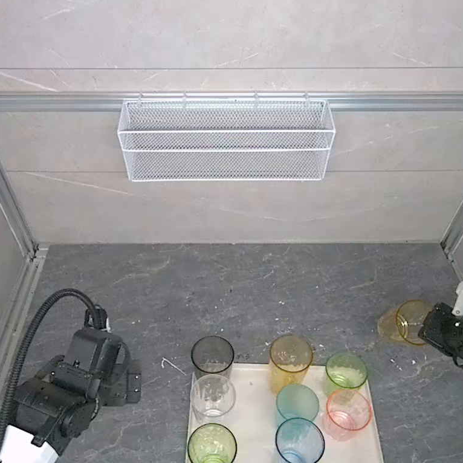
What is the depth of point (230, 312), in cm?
109.0
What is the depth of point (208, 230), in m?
1.235
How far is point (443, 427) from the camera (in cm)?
90.7
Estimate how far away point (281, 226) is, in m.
1.228
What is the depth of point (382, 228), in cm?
123.6
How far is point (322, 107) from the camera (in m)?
0.934
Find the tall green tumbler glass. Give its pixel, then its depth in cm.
(211, 454), 84.6 cm
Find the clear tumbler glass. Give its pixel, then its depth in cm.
(213, 395), 86.9 cm
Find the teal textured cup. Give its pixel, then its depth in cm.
(294, 401), 87.8 cm
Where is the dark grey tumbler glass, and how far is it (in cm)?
(209, 355), 85.8 cm
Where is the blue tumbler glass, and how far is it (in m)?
(297, 449), 0.857 m
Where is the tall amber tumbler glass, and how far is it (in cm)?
(291, 354), 85.6 cm
